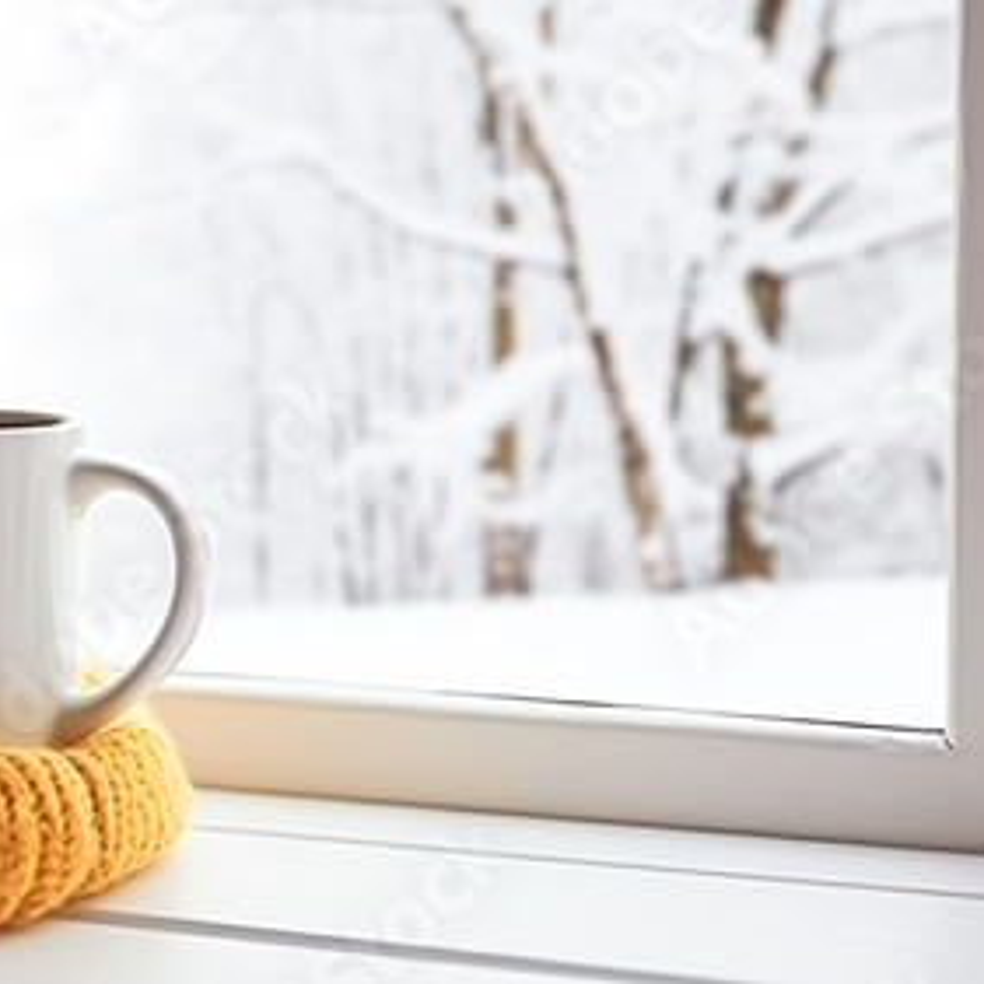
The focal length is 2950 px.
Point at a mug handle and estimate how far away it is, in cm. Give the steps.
Position in the image: (180, 600)
Endpoints: (124, 712), (155, 477)
Apparent size = sqrt((155 - 124)**2 + (712 - 477)**2) = 237 px
True size ~ 5.3 cm
Depth = focal length * true size / apparent size = 2950 * 5.3 / 237 = 66.0 cm
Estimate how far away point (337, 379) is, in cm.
78.7
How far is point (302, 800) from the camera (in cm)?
75.1
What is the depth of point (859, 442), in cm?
74.6
